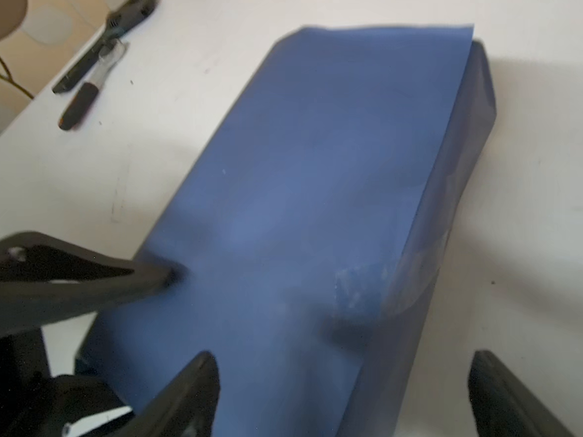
### Where along the depth axis is the point at (65, 44), counting from the camera? Use a full sentence.
The z-distance from the camera to the point at (65, 44) is 61.4 cm.

### What's the as-the-crow-flies distance from the point at (65, 44) to the point at (333, 51)? Use a full sentence.
Going straight from the point at (65, 44) to the point at (333, 51) covers 63.3 cm.

### The point at (146, 320) and the point at (122, 206): which one is nearer to the camera? Use a full sentence.
Of the two, the point at (146, 320) and the point at (122, 206), the one nearest the camera is the point at (146, 320).

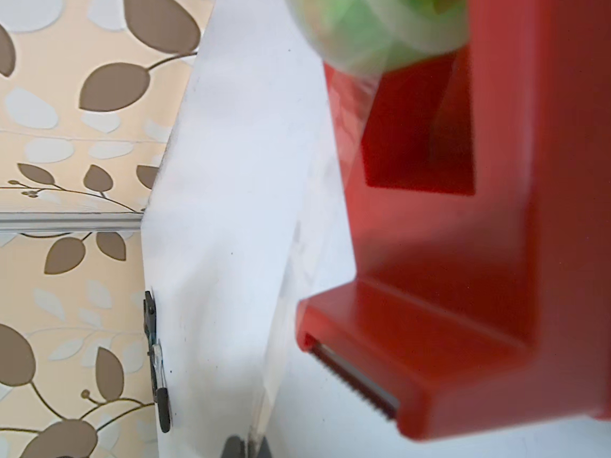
### Where along the depth axis is the point at (12, 248), counting from the camera? Use a full sentence.
The z-distance from the camera to the point at (12, 248) is 68.9 cm.

### What's the as-the-crow-flies distance from the point at (579, 122) to the point at (393, 372)? Use a full sentence.
Going straight from the point at (579, 122) to the point at (393, 372) covers 5.0 cm.

### The point at (579, 122) and the point at (21, 63): which one is nearer to the camera? Use a full sentence.
Of the two, the point at (579, 122) and the point at (21, 63), the one nearest the camera is the point at (579, 122).

